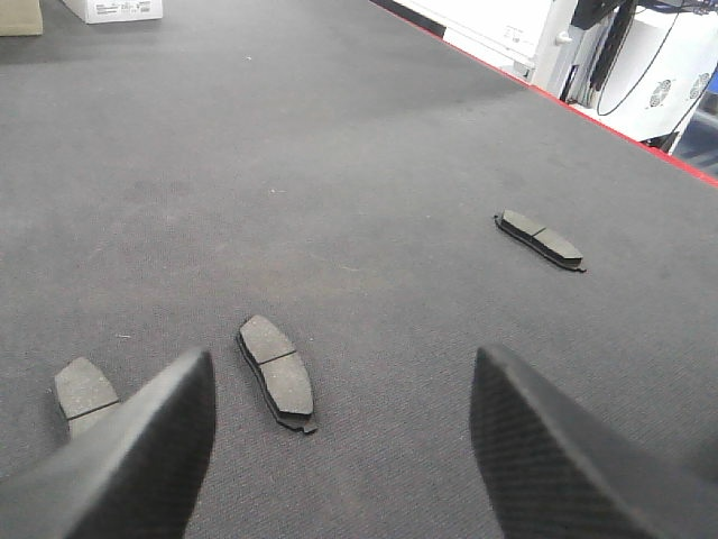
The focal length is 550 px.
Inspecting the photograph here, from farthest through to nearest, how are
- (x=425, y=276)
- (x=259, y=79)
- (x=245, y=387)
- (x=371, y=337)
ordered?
1. (x=259, y=79)
2. (x=425, y=276)
3. (x=371, y=337)
4. (x=245, y=387)

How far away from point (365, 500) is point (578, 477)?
0.313 m

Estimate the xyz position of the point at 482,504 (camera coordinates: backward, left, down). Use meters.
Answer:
(-0.370, -0.092, 0.172)

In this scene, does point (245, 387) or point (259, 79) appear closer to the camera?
point (245, 387)

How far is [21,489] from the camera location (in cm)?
7.3

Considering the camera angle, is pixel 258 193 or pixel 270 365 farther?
pixel 258 193

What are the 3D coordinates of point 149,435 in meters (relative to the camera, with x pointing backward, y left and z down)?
(-0.089, 0.031, 0.030)

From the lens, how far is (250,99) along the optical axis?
0.819 meters

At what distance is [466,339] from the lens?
1.593ft

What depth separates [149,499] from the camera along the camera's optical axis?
86mm

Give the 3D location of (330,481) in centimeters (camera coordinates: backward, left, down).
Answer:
(-36.6, 0.9, 15.5)

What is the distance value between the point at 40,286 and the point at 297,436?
250 millimetres

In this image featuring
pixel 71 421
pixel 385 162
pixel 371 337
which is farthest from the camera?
pixel 385 162

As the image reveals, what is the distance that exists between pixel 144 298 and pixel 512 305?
33.5cm

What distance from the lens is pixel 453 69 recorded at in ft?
3.490

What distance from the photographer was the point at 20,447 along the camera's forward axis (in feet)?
1.153

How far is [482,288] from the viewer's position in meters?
0.544

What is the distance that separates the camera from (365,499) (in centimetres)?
36.0

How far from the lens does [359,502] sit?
1.173 feet

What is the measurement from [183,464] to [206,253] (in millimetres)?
436

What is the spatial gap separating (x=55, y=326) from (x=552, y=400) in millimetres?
426

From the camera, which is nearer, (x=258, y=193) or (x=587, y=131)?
(x=258, y=193)

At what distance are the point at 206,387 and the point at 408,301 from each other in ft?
1.333
